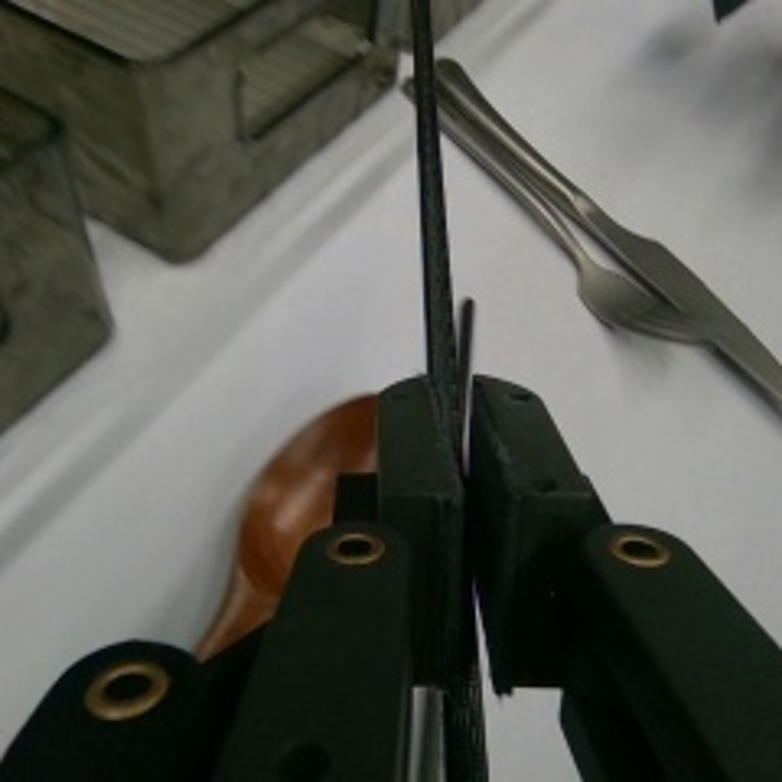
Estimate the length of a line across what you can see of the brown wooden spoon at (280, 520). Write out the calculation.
Actual size ≈ 7.0 cm
Edges: (220, 606), (369, 396)
Size in pixels = √((369 − 220)² + (606 − 396)²) = 257 px
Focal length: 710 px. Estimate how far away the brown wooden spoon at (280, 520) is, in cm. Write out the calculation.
Distance = focal length × actual size ÷ size in pixels = 710 × 7.0 ÷ 257 = 19.3 cm
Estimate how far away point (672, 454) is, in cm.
22.9
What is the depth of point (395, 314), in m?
0.249
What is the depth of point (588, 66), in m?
0.349
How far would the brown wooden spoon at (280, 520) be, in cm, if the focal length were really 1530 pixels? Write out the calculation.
Distance = focal length × actual size ÷ size in pixels = 1530 × 7.0 ÷ 257 = 41.7 cm
